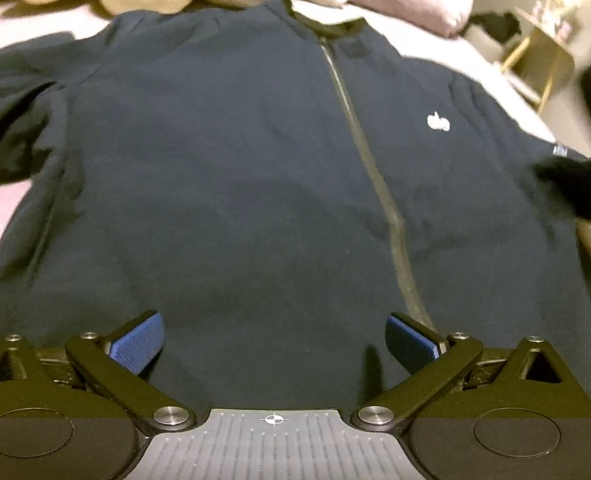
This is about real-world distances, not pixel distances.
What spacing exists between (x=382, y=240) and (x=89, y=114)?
8.08 inches

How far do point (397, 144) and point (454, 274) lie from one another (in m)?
0.128

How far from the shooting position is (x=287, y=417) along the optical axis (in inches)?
2.48

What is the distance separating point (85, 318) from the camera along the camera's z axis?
4.91 inches

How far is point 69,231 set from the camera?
0.143 m

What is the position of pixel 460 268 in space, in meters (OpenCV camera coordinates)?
(0.111, 0.020, 0.213)

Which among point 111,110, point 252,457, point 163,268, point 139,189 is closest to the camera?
point 252,457

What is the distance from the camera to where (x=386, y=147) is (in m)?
0.275

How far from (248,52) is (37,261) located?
0.885ft

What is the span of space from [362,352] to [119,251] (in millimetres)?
126

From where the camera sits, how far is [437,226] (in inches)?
9.14

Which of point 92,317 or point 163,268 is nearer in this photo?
point 92,317

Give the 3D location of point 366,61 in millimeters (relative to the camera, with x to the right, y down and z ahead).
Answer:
(87, -210, 366)

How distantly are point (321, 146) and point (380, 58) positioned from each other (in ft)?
0.707

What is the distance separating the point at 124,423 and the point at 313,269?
13.5 cm

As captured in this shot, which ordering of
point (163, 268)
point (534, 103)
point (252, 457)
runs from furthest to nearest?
1. point (534, 103)
2. point (163, 268)
3. point (252, 457)

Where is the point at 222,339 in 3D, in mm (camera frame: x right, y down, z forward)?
(-31, 43, 143)

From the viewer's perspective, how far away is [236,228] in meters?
0.181

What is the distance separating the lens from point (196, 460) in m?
0.049

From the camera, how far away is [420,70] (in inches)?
15.27

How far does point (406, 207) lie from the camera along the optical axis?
236 millimetres

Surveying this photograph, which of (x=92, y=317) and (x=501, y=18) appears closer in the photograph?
(x=92, y=317)
